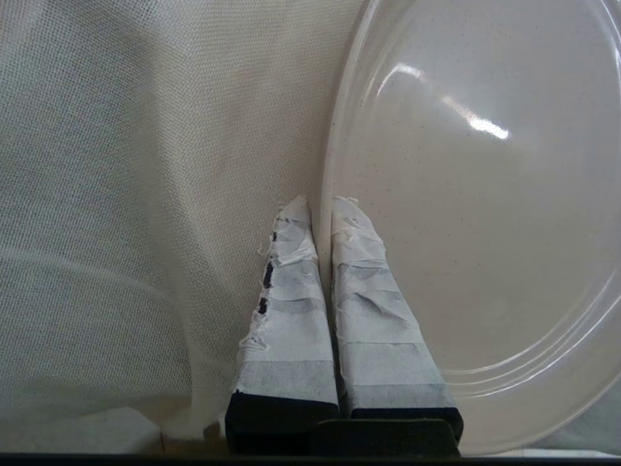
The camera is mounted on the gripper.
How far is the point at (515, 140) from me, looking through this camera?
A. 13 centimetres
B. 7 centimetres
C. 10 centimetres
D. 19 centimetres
D.
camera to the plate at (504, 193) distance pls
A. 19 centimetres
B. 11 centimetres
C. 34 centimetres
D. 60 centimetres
A.
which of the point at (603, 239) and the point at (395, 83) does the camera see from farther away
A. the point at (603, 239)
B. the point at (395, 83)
A.
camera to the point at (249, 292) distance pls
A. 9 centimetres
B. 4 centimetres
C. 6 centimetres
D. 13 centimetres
D.
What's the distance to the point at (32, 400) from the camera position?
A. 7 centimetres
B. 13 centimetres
B.
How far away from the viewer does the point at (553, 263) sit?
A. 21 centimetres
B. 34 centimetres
A.
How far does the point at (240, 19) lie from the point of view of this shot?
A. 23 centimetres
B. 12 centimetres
B.
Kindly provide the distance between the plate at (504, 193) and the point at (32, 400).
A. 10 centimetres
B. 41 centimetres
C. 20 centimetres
C.
